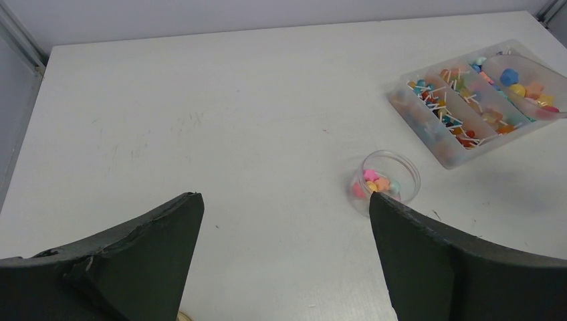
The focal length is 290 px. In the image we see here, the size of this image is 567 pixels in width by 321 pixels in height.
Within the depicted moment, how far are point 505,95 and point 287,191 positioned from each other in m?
0.459

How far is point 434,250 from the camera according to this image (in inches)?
3.23

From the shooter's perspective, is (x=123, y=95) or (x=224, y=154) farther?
(x=123, y=95)

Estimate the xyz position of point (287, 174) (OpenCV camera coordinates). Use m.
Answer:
(0.000, 0.019, 0.450)

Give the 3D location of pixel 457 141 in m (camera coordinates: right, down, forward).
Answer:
(0.253, -0.032, 0.429)

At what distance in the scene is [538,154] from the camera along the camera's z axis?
19.37 inches

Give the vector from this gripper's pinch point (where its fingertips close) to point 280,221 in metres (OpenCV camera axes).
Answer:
(-0.008, 0.064, 0.262)

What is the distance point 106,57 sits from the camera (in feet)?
1.876

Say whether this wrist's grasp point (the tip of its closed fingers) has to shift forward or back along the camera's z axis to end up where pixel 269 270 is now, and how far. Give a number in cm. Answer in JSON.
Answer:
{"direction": "forward", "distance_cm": 22.6}

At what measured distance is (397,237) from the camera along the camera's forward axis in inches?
4.34

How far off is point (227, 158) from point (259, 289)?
0.657ft

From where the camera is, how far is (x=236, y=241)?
393 mm

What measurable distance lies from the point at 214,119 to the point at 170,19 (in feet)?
0.854

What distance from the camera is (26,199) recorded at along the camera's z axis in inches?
16.22

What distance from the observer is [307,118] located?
51.1cm

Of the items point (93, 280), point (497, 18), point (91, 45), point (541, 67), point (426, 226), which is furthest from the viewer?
point (497, 18)

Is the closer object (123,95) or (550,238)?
(550,238)

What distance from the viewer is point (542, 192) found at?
455 millimetres

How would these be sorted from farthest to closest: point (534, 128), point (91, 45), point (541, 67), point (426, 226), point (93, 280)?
1. point (91, 45)
2. point (541, 67)
3. point (534, 128)
4. point (426, 226)
5. point (93, 280)

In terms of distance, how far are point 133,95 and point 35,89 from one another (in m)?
0.220

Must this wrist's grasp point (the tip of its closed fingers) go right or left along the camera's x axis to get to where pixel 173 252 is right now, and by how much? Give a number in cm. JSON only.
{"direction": "left", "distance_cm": 4.3}

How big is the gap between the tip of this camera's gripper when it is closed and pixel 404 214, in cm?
6.2

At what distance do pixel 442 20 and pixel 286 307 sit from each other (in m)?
0.718

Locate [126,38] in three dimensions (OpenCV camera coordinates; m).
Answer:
(-0.338, -0.261, 0.603)

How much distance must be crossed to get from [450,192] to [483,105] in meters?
0.190

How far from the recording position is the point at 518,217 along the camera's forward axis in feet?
1.410

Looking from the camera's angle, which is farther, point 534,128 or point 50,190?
point 534,128
